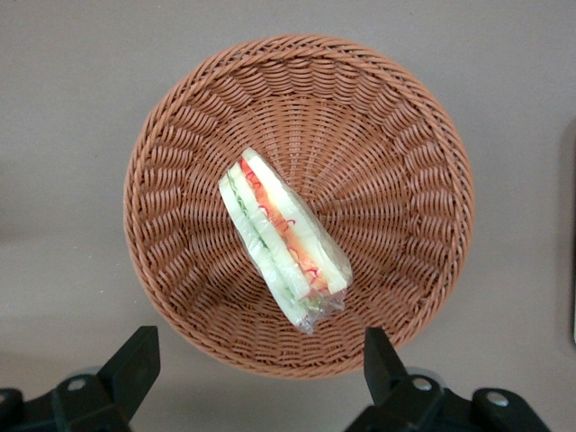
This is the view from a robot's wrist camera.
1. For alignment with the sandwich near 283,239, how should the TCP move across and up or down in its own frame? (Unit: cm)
Right by 0.8 cm, up by 2.4 cm
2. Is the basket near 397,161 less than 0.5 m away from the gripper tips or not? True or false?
True
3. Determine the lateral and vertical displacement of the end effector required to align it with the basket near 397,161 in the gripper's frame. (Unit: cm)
Right by 11.1 cm, up by 7.9 cm
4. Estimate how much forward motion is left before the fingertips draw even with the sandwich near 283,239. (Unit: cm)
9.0 cm
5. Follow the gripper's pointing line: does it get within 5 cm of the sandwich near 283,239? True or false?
True
